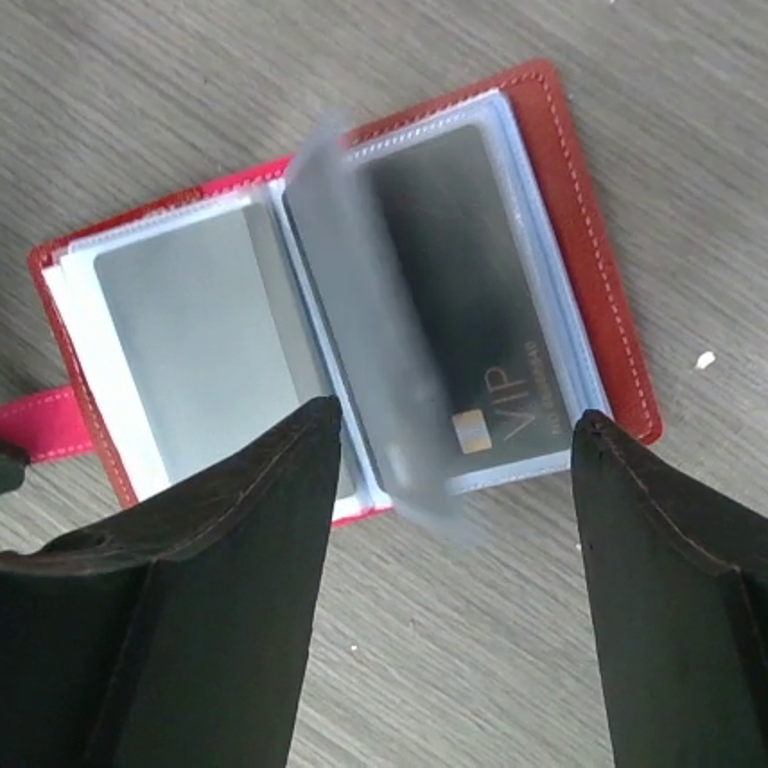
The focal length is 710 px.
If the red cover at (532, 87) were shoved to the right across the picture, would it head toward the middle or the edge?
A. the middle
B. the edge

B.

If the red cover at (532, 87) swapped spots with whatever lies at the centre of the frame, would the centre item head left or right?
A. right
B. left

A.

